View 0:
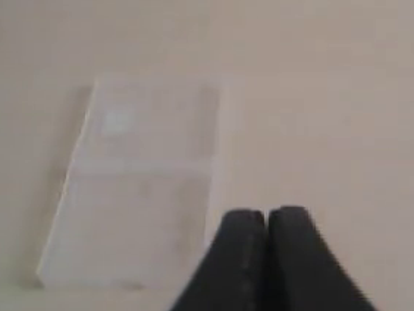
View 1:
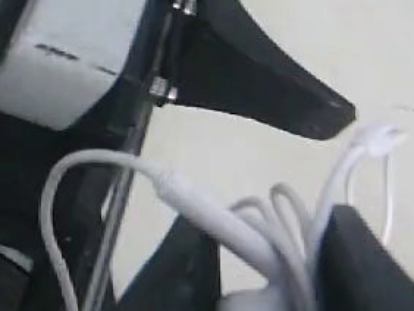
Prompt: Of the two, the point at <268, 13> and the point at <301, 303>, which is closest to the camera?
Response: point at <301, 303>

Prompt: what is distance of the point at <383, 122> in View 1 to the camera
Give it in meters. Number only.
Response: 0.599

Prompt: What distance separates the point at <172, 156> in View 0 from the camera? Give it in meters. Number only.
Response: 0.538

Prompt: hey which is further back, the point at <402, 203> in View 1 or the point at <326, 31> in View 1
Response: point at <326, 31> in View 1

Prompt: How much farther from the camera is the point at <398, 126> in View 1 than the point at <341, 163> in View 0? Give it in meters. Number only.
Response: 0.079

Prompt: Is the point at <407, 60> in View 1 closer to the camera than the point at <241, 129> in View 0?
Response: Nope.

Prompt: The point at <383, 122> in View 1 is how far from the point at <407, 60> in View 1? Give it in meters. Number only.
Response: 0.070

